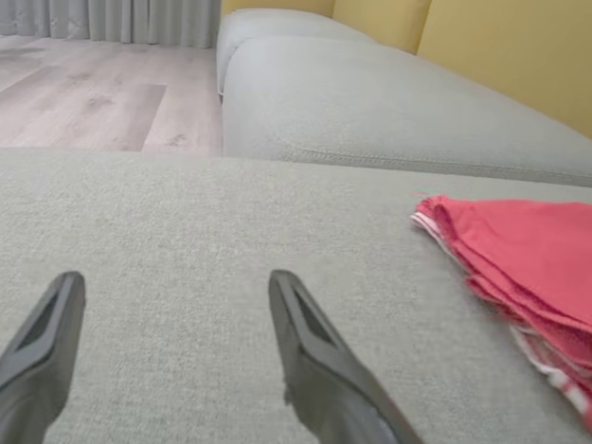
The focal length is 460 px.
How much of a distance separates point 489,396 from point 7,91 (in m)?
2.23

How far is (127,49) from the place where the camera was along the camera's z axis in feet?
10.10

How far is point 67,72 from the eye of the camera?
2289 mm

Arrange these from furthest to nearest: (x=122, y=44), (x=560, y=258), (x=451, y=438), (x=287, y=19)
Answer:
(x=122, y=44), (x=287, y=19), (x=560, y=258), (x=451, y=438)

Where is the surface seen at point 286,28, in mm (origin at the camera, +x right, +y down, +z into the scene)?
(-42, -715, 1795)

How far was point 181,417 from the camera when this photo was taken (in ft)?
0.60

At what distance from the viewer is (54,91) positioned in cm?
196.4

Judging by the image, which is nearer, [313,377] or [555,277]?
[313,377]

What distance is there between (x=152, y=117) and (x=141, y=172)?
59.89 inches

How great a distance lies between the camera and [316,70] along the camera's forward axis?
1005 millimetres

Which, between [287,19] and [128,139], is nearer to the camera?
[128,139]

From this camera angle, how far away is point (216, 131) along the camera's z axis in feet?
5.78

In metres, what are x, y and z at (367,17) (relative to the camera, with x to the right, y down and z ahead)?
(0.284, -0.863, 2.130)

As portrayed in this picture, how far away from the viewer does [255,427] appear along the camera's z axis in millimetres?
187

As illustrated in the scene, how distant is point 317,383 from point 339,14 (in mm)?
2721

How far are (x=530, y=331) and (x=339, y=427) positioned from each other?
0.22m

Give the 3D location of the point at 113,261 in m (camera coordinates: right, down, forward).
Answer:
(-0.107, 0.023, 0.259)

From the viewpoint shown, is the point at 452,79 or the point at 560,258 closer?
the point at 560,258

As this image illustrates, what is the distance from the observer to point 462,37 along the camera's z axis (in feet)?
4.62

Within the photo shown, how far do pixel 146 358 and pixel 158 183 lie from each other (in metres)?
0.20

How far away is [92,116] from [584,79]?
148.6 centimetres

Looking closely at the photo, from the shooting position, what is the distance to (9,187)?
33.3cm

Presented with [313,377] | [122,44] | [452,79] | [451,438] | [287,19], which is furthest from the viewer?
[122,44]
